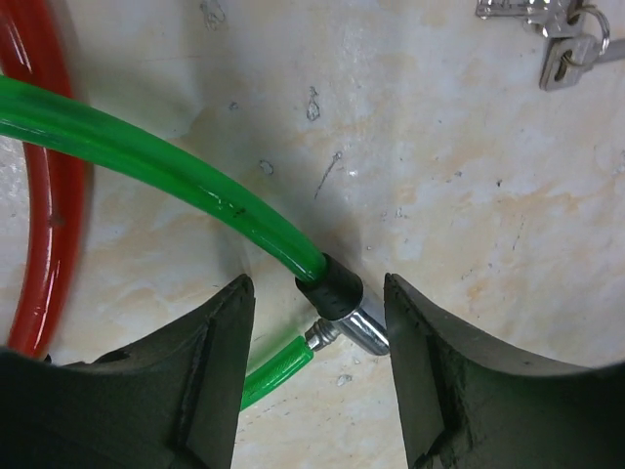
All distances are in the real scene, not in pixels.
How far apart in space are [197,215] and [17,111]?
58 millimetres

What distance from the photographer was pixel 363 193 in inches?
5.74

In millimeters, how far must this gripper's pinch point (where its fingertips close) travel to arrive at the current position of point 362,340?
33

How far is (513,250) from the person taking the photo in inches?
7.38

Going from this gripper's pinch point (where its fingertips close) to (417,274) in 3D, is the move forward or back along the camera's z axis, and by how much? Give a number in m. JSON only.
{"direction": "forward", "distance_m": 0.028}

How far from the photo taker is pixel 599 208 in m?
0.189

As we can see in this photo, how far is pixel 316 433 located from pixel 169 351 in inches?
6.99

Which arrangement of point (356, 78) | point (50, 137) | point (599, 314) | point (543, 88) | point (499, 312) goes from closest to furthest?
point (50, 137) → point (356, 78) → point (543, 88) → point (499, 312) → point (599, 314)

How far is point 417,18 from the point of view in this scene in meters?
0.117

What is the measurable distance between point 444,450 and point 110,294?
0.120m

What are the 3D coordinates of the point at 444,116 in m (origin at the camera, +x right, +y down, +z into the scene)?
(0.046, -0.043, 0.138)

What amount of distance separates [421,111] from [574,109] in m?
0.070

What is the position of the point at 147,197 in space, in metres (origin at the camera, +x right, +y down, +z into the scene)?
(-0.055, -0.012, 0.123)

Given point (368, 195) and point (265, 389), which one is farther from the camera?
point (265, 389)

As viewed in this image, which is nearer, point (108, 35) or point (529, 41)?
point (108, 35)

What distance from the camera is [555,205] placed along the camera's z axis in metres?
0.179

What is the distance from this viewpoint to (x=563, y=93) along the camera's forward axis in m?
0.147

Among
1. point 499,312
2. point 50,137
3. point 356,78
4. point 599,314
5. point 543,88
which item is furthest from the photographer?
point 599,314

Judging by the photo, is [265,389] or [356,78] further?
[265,389]

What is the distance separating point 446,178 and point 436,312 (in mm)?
68

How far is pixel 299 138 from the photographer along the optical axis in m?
0.127

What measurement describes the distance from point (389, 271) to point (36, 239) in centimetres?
13.1

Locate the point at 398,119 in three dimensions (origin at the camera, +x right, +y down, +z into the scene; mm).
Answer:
(29, -40, 133)

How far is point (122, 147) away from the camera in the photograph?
3.66 inches

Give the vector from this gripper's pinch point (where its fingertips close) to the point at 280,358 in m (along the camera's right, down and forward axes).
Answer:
(-0.017, 0.035, 0.018)

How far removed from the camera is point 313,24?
110 mm

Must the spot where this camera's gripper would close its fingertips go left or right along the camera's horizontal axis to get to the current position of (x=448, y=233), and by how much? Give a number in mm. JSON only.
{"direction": "right", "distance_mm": 57}
